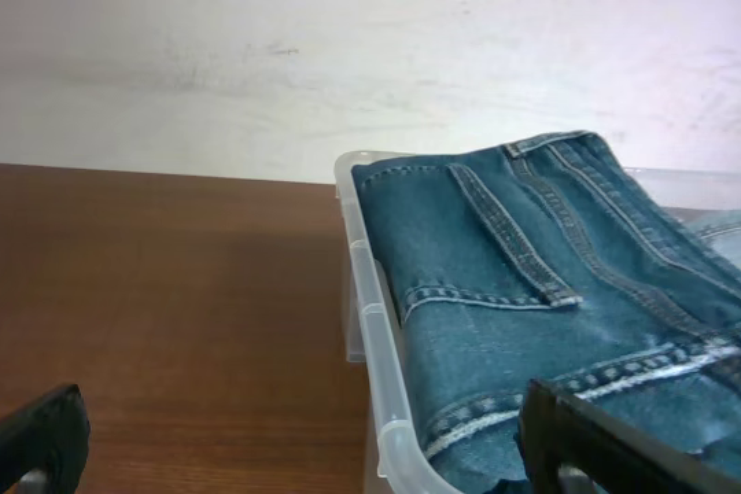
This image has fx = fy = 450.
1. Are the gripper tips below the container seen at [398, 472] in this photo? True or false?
False.
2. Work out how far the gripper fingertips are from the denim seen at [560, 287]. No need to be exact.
Roughly 17 centimetres.
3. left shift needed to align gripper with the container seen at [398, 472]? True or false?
false
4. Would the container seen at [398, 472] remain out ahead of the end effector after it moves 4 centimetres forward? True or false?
false
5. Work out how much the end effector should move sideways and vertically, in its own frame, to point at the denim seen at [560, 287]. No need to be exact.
Right 12 centimetres; down 4 centimetres.
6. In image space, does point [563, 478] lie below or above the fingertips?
Below.
